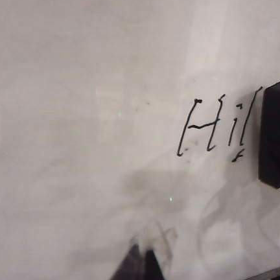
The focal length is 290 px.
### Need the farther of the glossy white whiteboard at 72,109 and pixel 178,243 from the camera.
Pixel 178,243

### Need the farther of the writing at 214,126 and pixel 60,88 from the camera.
The writing at 214,126

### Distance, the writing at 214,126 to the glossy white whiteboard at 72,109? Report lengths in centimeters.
16.2 centimeters

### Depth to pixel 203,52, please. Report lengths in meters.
0.304 meters

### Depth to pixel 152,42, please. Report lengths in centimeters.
28.2 centimeters

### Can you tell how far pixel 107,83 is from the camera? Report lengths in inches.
11.0 inches

